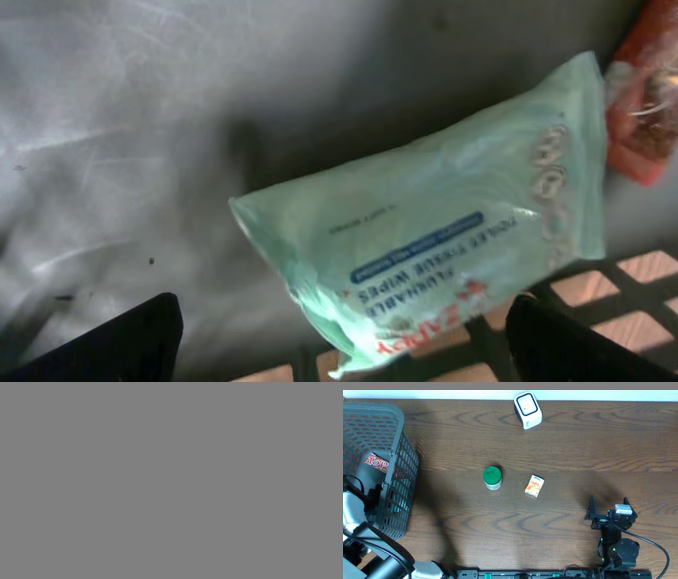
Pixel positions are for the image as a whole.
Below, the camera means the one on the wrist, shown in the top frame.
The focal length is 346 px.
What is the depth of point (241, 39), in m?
0.101
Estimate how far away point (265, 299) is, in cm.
14.0
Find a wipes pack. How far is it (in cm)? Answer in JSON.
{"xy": [424, 224], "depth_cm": 10.8}
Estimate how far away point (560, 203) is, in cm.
12.0
